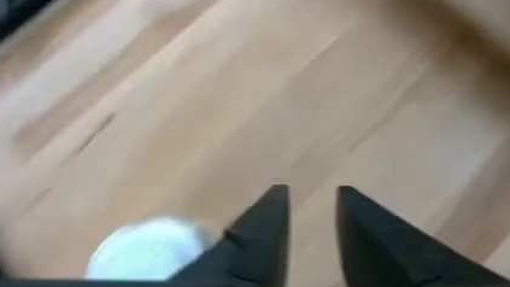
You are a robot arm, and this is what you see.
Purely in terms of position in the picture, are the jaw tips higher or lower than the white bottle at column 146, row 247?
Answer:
higher
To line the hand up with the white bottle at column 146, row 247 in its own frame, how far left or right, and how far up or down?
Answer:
left 7.0 centimetres; down 4.9 centimetres
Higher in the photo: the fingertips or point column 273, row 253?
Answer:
the fingertips
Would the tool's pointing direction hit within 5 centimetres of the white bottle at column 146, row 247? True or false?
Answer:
false
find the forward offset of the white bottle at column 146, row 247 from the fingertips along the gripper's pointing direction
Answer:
about 4.7 centimetres
